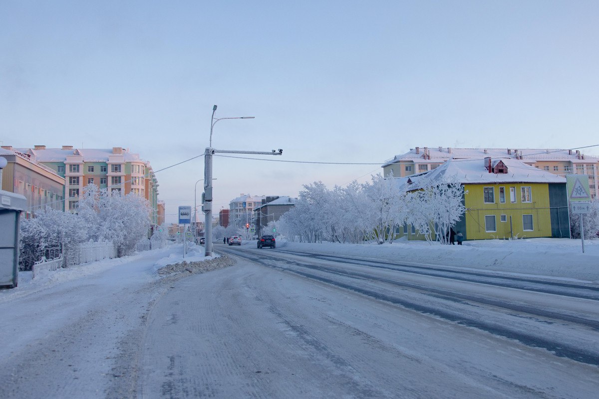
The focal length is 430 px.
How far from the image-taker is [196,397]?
14.0ft

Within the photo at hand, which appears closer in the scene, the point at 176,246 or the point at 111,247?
the point at 111,247

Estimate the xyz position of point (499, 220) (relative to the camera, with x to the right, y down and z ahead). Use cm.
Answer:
(2132, 221, 4628)

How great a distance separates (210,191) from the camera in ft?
88.1

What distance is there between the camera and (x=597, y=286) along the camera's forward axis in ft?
39.8

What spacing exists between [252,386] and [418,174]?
58691 mm

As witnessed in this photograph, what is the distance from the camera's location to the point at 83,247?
81.0ft

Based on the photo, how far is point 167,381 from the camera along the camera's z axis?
4711mm

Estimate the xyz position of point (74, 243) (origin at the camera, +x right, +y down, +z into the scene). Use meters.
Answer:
(-11.83, 2.32, 22.83)

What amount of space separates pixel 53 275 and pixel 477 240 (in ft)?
130

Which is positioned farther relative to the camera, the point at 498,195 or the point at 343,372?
the point at 498,195

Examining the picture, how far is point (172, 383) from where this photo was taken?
4.65 meters

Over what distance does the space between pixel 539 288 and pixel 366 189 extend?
32.0 m

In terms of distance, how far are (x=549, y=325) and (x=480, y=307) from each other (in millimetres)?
1757

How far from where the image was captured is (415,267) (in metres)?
20.3

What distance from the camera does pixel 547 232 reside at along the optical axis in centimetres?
4709

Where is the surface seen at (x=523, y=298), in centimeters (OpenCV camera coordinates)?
(512, 226, 993)

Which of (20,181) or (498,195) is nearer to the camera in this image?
(20,181)

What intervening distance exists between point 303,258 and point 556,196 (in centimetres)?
3445

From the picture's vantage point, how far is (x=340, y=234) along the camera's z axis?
53.0m

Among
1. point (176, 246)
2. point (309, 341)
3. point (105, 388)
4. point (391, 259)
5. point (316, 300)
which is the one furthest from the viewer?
point (176, 246)

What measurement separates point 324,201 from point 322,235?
33.1ft

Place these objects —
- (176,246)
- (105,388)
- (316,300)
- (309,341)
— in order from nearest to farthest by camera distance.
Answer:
(105,388), (309,341), (316,300), (176,246)
